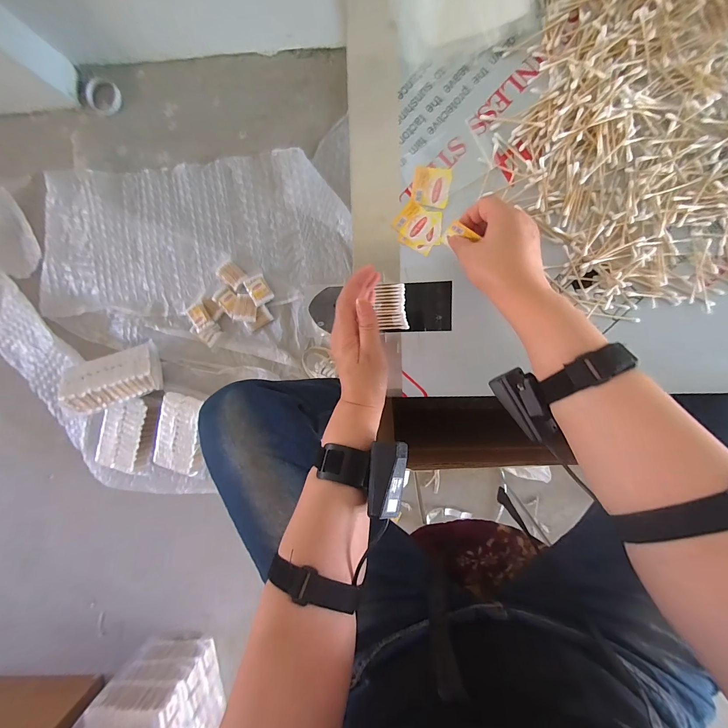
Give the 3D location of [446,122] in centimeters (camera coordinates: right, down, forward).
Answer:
(9.8, -28.7, 39.5)

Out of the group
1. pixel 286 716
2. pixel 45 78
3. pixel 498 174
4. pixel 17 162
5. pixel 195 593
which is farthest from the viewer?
pixel 195 593

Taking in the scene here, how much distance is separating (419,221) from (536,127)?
16.0cm

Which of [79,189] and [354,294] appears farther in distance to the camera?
[79,189]

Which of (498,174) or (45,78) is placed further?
(45,78)

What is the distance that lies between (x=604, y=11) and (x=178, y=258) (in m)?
0.93

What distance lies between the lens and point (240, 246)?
881 millimetres

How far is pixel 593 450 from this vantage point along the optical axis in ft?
0.87

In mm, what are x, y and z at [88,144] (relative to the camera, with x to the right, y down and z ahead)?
(-740, -590, 893)

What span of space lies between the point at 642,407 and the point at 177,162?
42.65 inches

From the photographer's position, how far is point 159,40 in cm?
80.5

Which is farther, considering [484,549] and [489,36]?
[484,549]

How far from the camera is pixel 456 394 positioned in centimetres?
42.3

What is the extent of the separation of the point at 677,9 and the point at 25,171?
1387 mm

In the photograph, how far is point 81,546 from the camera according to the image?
1.11m

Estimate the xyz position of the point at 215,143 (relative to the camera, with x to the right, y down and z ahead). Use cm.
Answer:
(-38.2, -57.0, 85.9)

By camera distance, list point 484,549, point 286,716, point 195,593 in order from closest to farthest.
point 286,716 → point 484,549 → point 195,593

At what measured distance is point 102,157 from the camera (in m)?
0.88

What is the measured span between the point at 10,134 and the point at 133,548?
1279mm

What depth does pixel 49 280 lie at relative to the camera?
0.93 m

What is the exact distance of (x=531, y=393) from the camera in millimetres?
304

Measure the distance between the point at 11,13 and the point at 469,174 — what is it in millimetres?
1040

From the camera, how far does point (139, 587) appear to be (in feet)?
3.64
